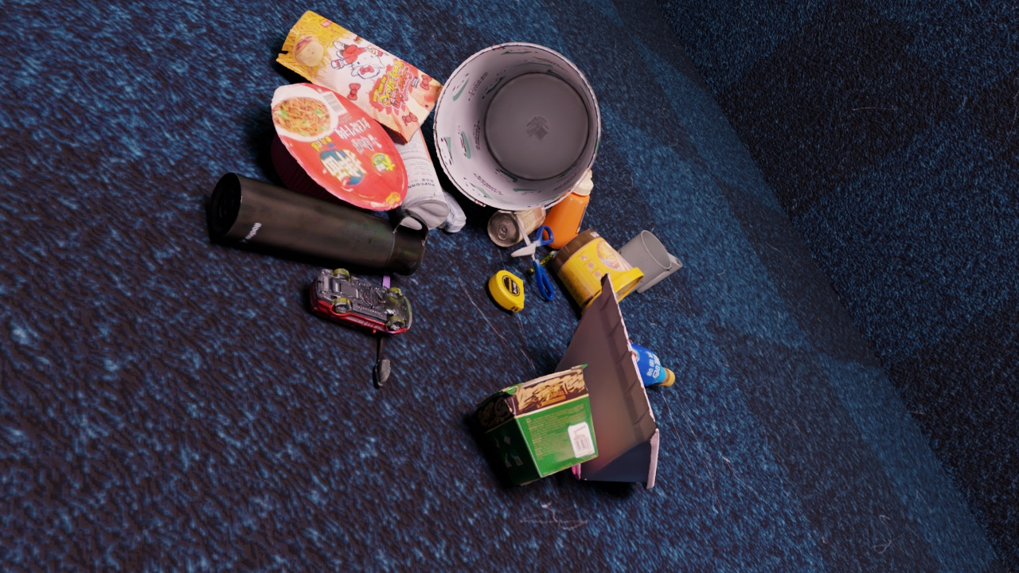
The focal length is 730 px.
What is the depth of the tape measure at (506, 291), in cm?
104.6
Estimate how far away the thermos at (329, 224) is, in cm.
80.6
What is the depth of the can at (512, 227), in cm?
115.9
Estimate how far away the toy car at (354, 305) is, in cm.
80.2
